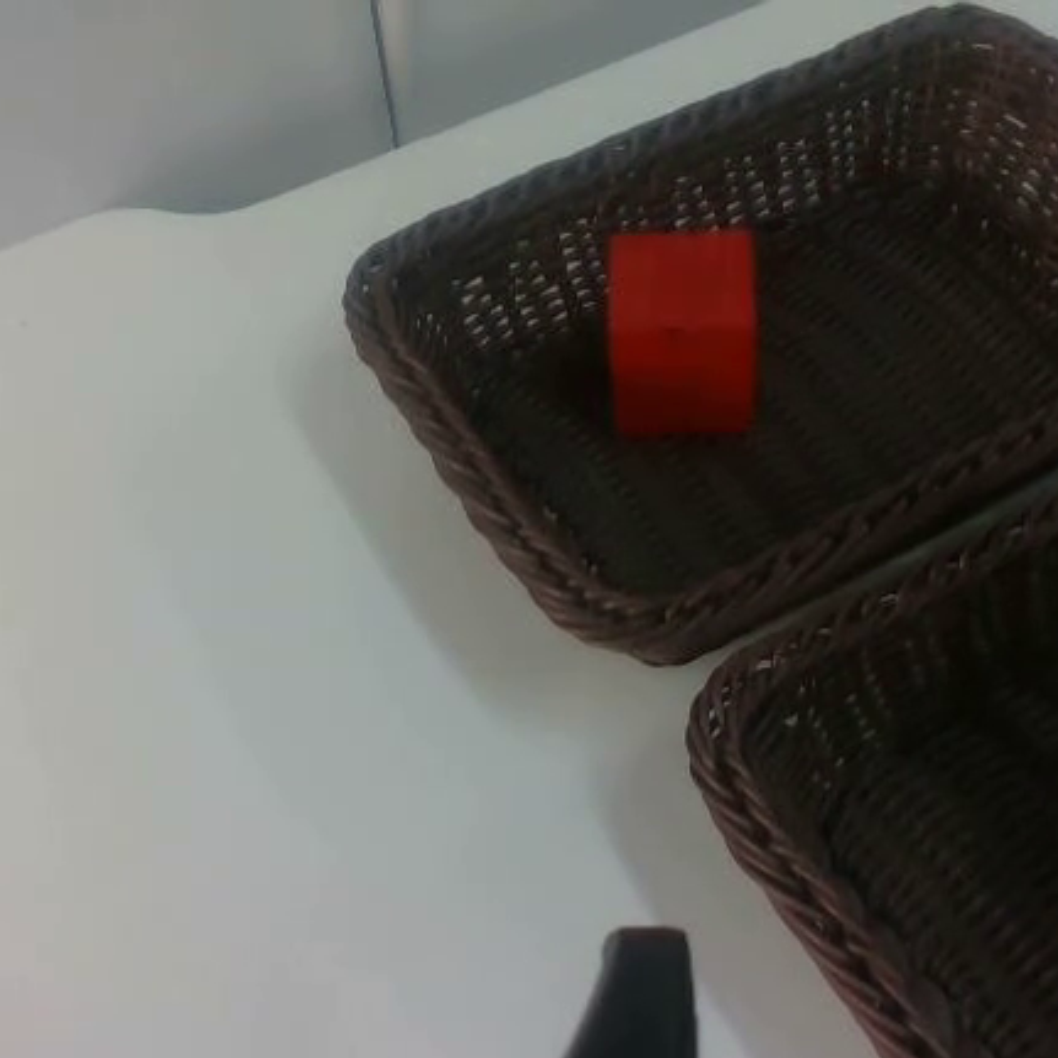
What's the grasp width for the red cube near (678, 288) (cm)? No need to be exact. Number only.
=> 5
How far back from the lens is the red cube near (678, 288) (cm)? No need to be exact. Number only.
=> 50
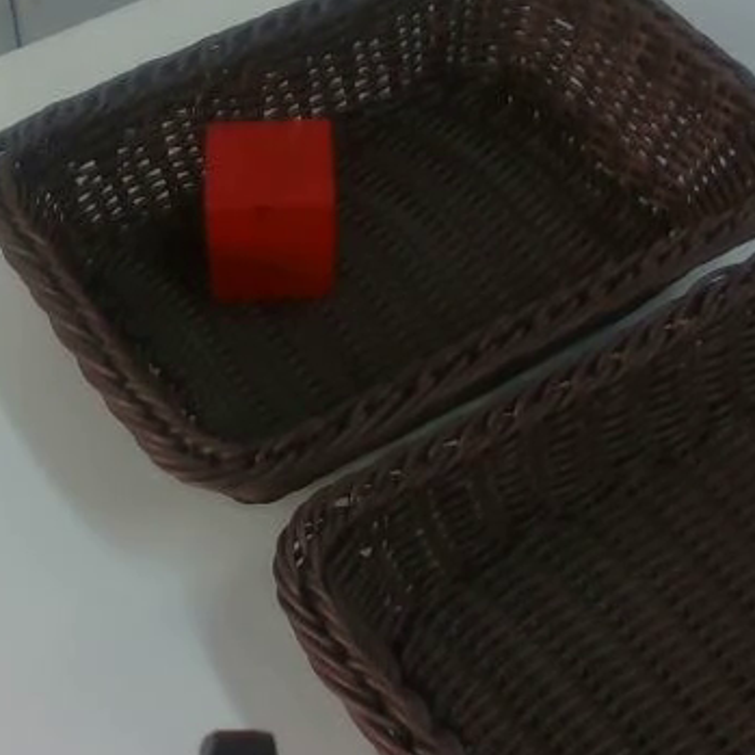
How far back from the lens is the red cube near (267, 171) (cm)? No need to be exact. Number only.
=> 50
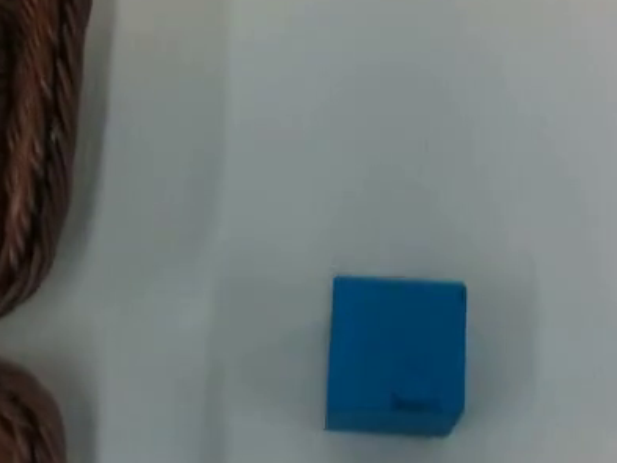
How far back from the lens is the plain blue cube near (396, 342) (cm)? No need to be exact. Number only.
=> 35
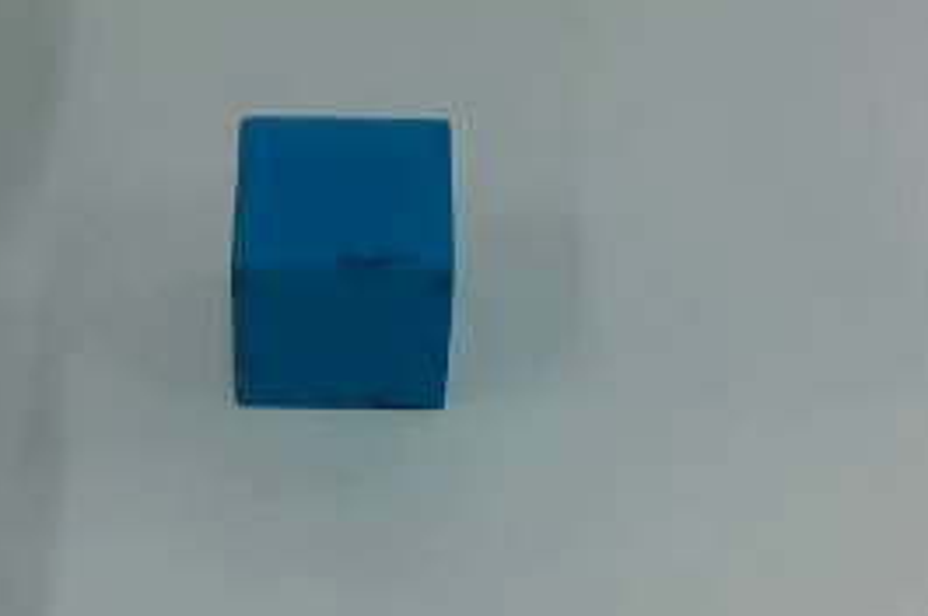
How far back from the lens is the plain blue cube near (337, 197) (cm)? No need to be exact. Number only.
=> 48
